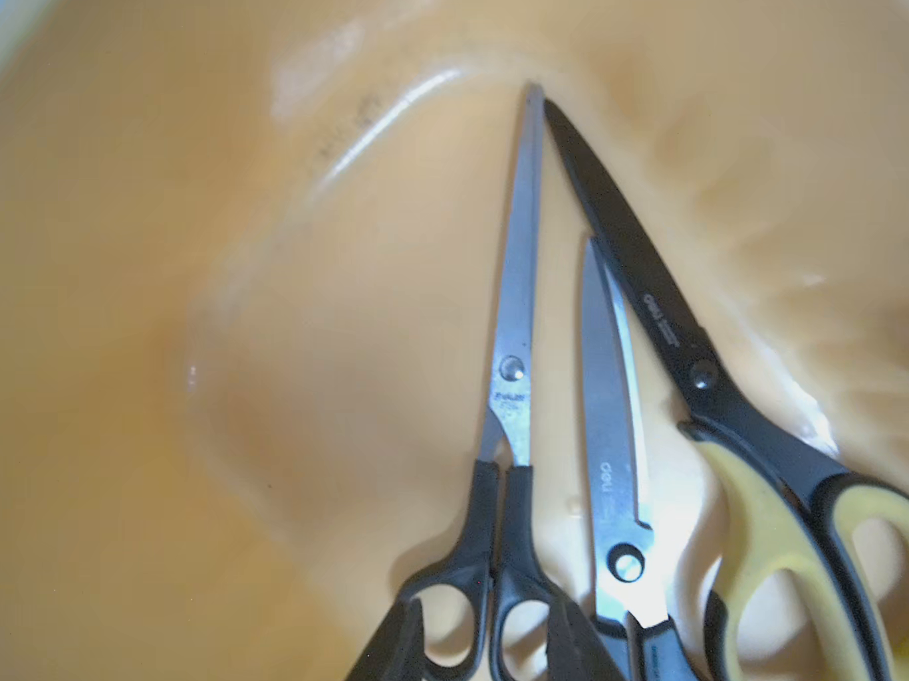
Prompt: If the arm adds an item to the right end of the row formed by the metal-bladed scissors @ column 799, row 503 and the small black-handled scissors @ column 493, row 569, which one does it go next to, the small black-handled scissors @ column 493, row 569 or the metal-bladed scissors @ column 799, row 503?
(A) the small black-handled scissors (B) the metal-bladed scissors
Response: (B) the metal-bladed scissors

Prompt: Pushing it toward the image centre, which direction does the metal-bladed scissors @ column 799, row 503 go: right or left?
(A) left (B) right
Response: (A) left

